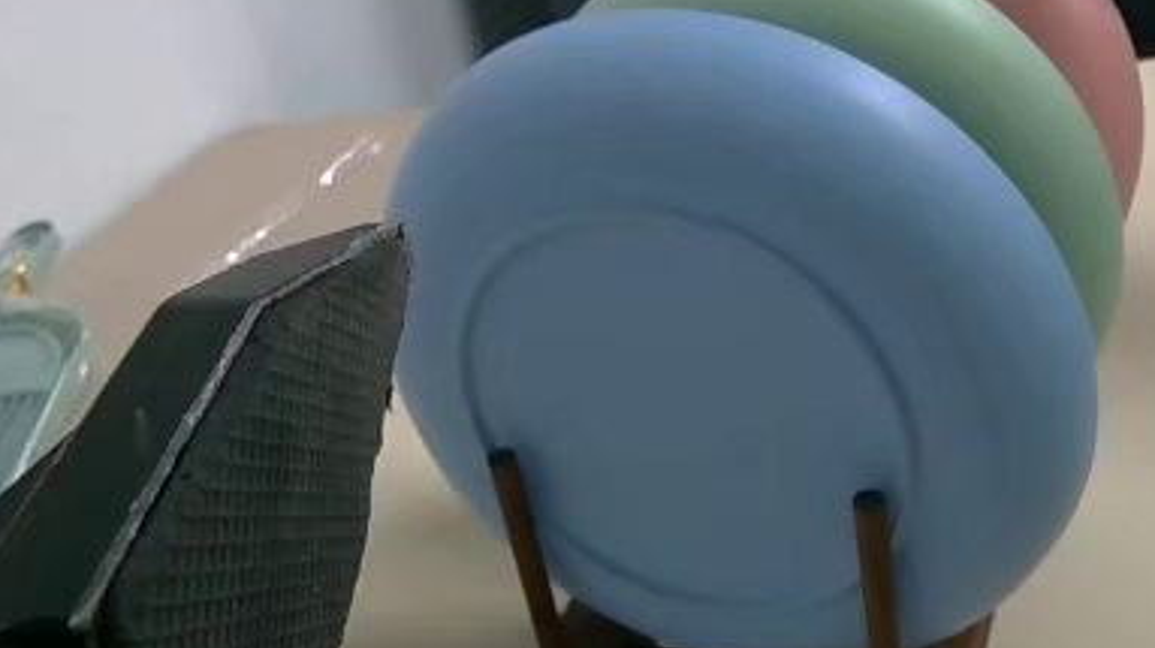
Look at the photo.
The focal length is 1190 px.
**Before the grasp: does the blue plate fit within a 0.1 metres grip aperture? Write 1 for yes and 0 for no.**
0

